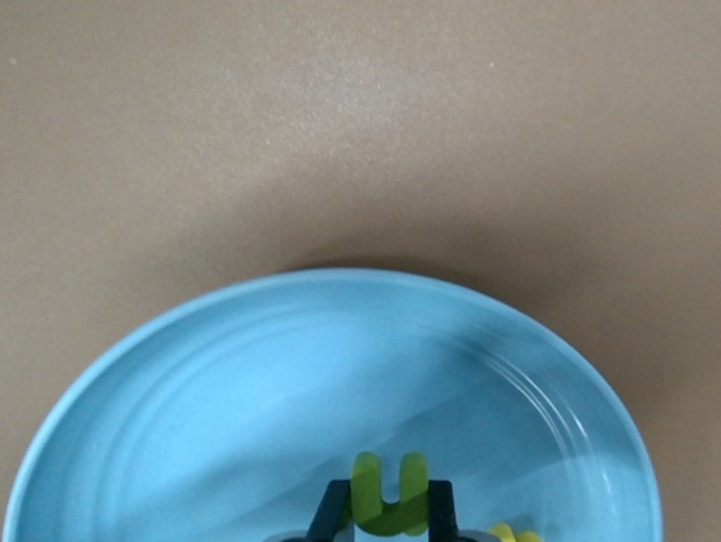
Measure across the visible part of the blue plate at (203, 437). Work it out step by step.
True size ~ 17.0 cm
Opposite edges: (27, 453), (637, 430)
Size in the image = sqrt((637 - 27)**2 + (453 - 430)**2) = 610 px
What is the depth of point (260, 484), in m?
0.167
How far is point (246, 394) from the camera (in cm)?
15.8
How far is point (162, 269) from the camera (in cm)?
15.1
